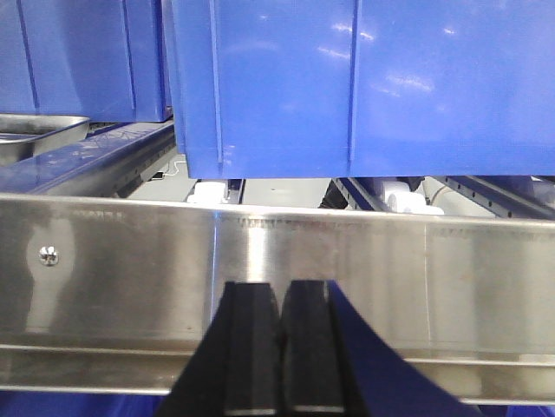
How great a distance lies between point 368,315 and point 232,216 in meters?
0.083

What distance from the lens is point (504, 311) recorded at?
21.5 centimetres

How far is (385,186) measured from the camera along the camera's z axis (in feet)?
1.210

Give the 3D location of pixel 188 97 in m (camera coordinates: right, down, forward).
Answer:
(-0.061, -0.066, 0.294)

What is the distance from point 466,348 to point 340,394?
168mm

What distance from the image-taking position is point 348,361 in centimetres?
8.1

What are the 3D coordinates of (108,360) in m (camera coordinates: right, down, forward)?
(-0.082, 0.081, 0.211)

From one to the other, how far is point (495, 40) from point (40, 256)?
1.026 ft

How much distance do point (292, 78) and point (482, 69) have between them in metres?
0.136

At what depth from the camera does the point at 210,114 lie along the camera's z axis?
0.299 meters

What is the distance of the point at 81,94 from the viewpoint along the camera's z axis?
1.701 ft

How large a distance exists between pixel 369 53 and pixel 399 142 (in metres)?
0.069

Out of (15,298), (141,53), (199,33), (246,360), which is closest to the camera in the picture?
(246,360)

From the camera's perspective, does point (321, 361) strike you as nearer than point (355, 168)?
Yes

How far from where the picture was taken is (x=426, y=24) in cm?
29.2

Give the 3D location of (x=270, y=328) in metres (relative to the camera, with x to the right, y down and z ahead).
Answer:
(-0.001, 0.029, 0.094)

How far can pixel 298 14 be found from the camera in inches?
11.11

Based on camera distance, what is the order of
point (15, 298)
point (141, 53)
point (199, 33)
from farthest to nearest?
point (141, 53), point (199, 33), point (15, 298)

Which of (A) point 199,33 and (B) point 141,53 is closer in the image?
(A) point 199,33

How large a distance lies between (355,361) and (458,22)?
0.933ft

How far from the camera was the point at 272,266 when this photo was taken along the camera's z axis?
0.687 ft

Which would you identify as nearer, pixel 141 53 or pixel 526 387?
pixel 526 387

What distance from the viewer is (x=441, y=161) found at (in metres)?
0.325
